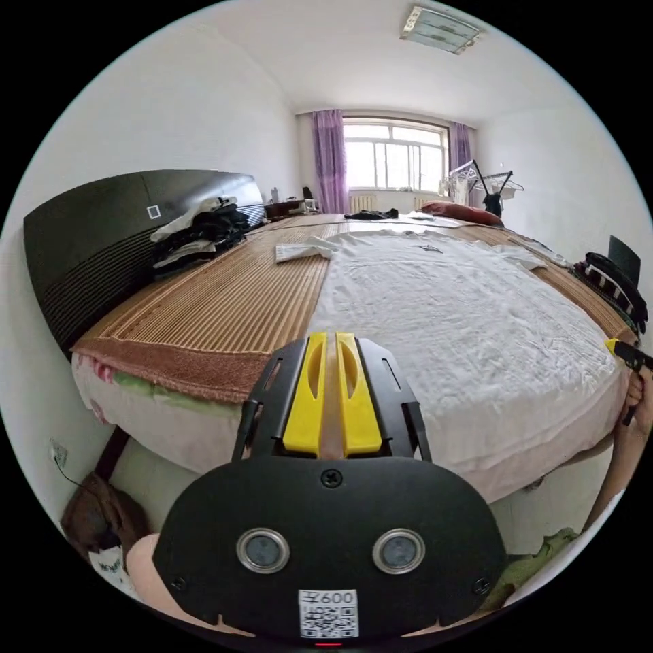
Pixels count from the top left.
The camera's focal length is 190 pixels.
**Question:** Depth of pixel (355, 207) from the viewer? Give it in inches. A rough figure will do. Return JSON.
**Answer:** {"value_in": 171}

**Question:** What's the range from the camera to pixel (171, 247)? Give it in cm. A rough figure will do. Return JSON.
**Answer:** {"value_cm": 69}

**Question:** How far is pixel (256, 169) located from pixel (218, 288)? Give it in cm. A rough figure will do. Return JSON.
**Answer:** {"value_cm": 277}

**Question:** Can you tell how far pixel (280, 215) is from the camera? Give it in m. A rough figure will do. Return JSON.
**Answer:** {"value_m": 2.50}

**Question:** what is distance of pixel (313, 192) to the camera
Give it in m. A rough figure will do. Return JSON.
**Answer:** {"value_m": 4.15}

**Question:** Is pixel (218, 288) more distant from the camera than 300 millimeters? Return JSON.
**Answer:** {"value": true}

